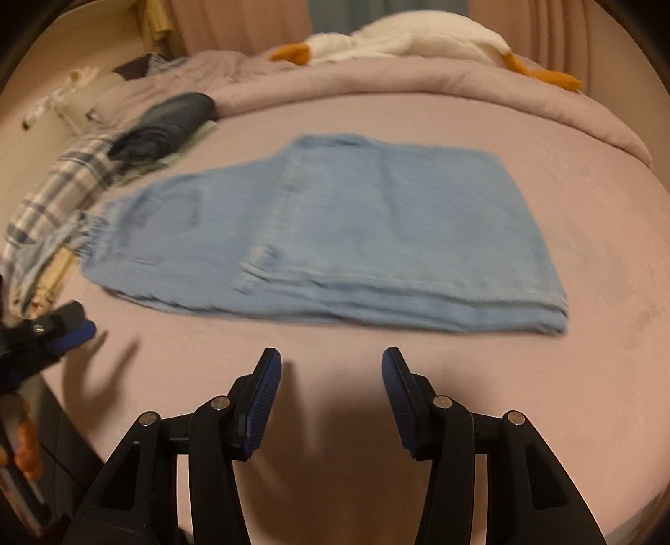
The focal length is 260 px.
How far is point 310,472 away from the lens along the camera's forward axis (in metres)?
0.097

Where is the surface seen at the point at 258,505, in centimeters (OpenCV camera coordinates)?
(-3.6, 10.4, 8.8)

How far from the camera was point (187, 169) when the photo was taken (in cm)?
35.2

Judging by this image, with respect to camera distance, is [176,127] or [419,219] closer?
[419,219]

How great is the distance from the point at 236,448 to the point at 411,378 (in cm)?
6.4

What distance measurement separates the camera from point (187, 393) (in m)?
0.128

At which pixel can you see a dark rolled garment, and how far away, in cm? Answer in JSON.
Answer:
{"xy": [167, 122], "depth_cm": 35.9}

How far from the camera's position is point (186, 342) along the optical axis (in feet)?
0.491

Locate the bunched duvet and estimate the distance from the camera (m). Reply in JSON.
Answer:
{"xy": [460, 92], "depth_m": 0.365}

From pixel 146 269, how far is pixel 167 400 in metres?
0.135

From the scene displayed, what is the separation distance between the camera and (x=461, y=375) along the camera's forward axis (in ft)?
0.371

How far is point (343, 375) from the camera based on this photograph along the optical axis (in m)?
0.124

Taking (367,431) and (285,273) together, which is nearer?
(367,431)

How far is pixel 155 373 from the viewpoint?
0.454 feet

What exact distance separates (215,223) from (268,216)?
55 mm

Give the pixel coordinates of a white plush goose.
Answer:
(418, 37)

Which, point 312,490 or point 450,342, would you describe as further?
point 450,342

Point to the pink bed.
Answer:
(586,377)

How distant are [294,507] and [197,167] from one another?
17.47 inches

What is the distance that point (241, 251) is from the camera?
0.187 m

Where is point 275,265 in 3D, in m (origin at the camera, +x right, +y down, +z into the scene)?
(-0.040, -0.015, 0.173)
